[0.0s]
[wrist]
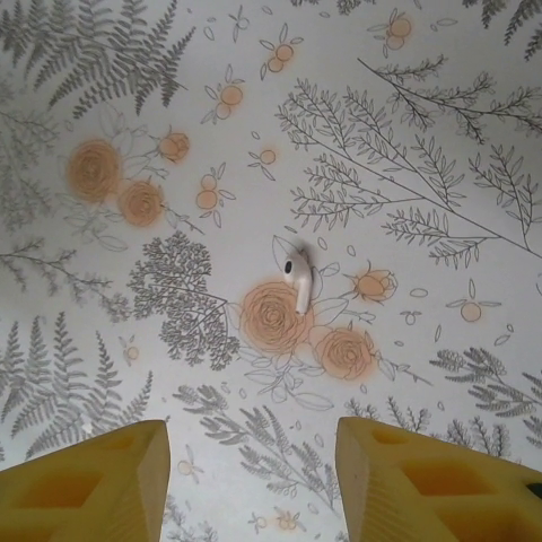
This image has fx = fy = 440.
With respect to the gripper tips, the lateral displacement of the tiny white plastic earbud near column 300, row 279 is 1.1 inches right.
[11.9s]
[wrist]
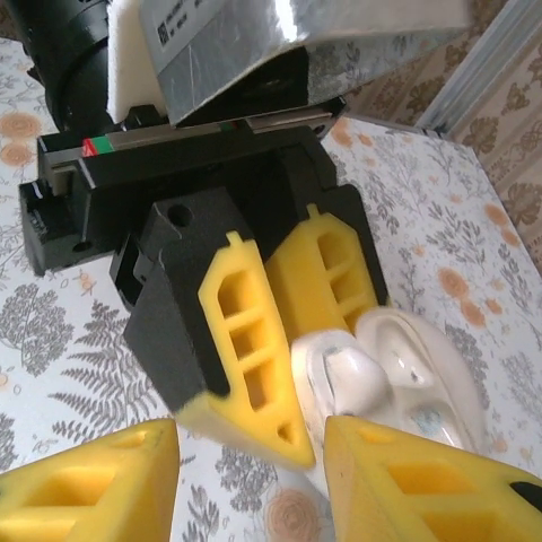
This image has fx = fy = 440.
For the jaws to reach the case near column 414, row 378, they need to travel 1.6 inches right, 0.0 inches up and 0.8 inches forward.
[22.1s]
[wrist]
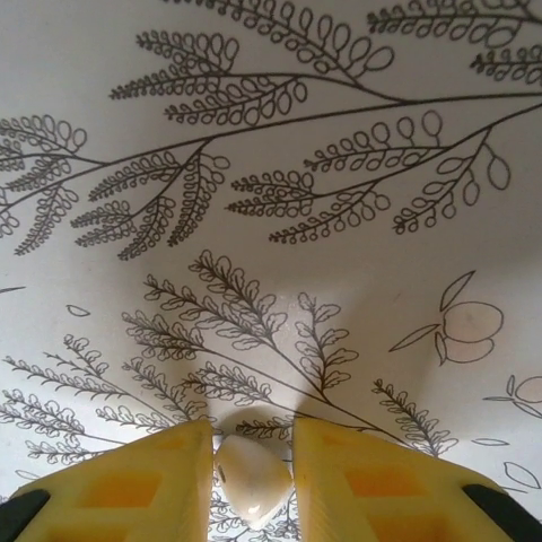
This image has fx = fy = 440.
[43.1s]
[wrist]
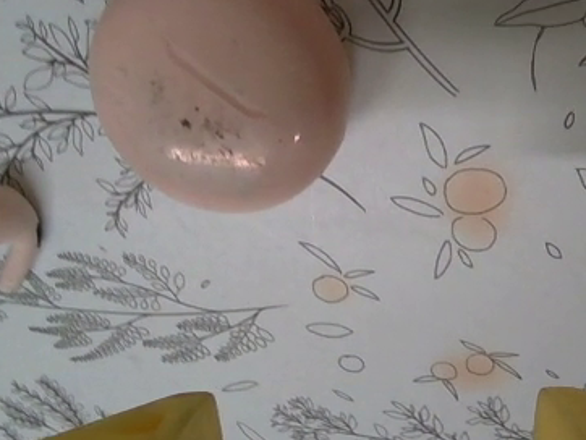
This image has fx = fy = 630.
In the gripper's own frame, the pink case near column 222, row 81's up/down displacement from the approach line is 1.6 inches up.
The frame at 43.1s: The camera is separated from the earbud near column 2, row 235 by 5.8 inches.
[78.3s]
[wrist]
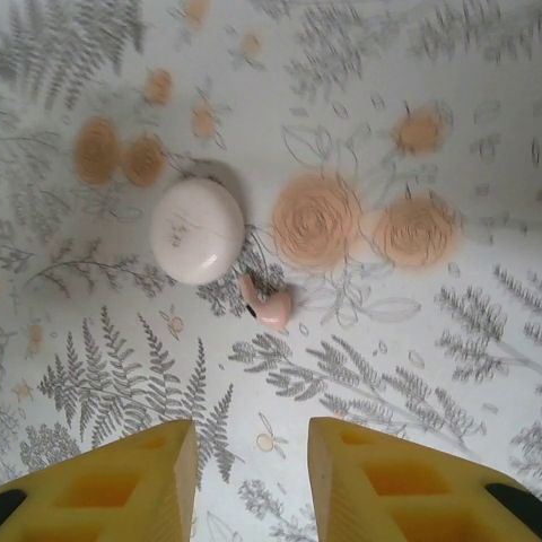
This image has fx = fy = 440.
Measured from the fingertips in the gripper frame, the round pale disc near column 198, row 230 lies 0.9 inches left, 0.2 inches up and 4.6 inches forward.
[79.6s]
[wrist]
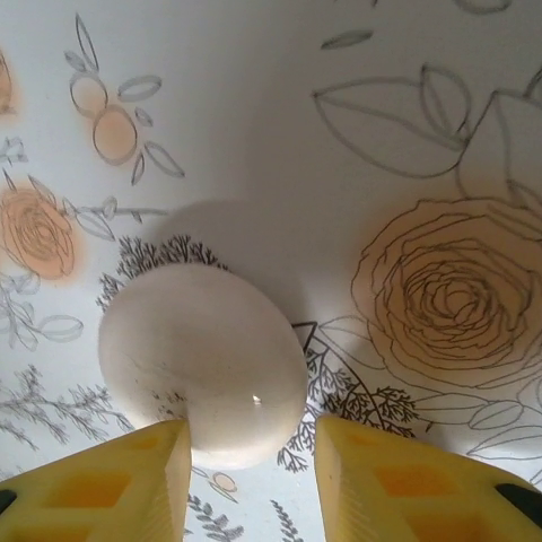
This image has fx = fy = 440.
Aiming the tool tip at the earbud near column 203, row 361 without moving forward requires 0.4 inches left and 0.8 inches up.
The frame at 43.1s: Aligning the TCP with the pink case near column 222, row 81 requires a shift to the left.
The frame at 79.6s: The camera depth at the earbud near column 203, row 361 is 3.4 inches.
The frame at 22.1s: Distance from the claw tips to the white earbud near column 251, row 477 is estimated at 0.3 inches.
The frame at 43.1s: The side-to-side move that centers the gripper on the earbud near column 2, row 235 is 3.4 inches left.
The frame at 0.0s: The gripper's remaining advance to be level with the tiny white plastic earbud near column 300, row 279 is 5.6 inches.
